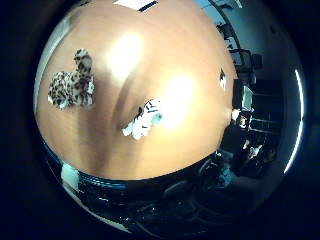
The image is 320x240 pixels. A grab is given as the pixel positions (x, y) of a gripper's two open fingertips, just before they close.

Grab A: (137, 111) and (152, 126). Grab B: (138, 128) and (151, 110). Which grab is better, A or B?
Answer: A

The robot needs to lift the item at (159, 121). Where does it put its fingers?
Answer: [[136, 110], [153, 125]]

